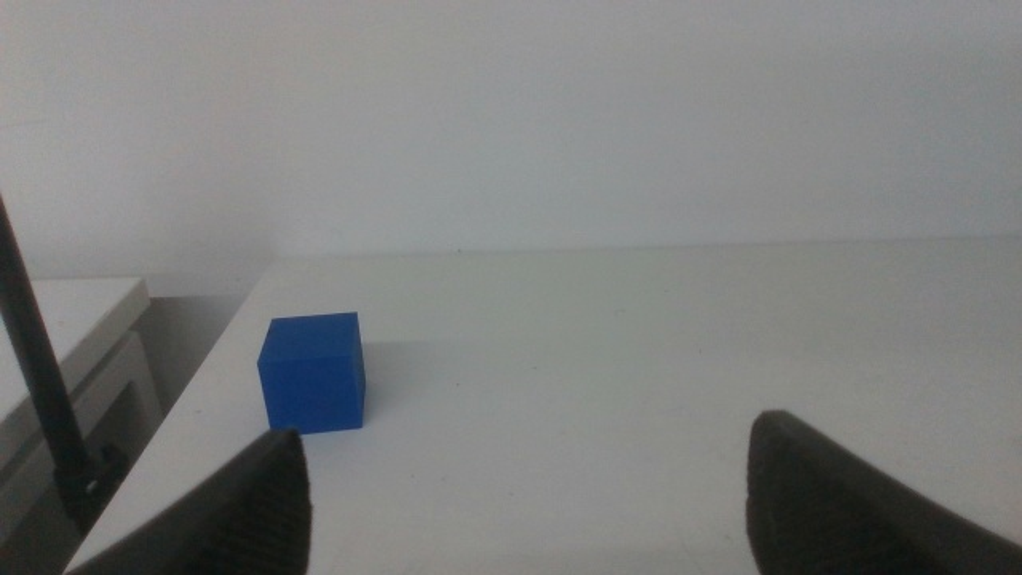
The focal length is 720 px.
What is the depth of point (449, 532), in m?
0.351
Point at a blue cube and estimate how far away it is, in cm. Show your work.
Location: (313, 372)
Endpoints: (306, 317), (316, 432)
Size in pixels = √((316 - 306)² + (432 - 317)²) = 115 px
True size ≈ 6.8 cm
Depth = focal length × true size / size in pixels = 720 × 6.8 / 115 = 42.6 cm
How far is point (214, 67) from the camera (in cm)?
58.5
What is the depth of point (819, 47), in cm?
57.8
